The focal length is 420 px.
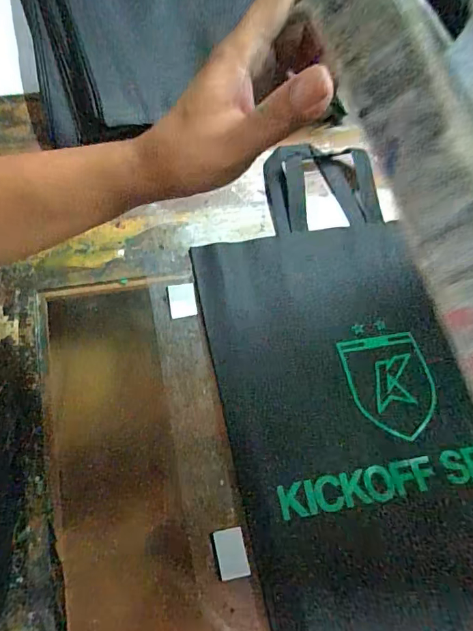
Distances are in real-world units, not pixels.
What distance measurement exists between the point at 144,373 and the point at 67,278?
0.14 m

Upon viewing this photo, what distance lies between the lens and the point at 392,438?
464mm

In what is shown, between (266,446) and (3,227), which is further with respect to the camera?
(266,446)

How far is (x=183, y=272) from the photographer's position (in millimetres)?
495

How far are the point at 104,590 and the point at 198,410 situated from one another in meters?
0.18

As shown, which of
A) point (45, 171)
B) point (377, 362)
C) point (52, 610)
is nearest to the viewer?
point (45, 171)

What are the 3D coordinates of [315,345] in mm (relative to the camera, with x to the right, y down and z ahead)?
(87, 32, 491)

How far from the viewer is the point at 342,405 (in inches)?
18.53

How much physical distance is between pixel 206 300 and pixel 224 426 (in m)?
0.14

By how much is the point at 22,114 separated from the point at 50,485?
0.47 m

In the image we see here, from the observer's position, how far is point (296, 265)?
52.2cm

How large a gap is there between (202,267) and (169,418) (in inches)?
7.07

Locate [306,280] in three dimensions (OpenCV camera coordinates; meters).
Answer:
(0.081, -0.043, 0.514)

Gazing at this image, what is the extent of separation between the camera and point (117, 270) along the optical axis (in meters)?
0.48

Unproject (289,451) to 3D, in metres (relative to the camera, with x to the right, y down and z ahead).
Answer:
(0.051, 0.136, 0.442)

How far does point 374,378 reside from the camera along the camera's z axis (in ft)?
1.60

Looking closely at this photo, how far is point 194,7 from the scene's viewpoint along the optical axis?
43.0 cm

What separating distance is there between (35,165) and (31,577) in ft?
1.15

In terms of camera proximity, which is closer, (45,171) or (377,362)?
(45,171)

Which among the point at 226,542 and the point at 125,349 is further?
the point at 125,349

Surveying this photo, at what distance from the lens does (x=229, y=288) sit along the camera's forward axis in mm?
498

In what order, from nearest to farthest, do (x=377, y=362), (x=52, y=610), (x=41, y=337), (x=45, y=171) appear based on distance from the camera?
(x=45, y=171) → (x=52, y=610) → (x=41, y=337) → (x=377, y=362)

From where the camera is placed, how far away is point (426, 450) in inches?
18.11
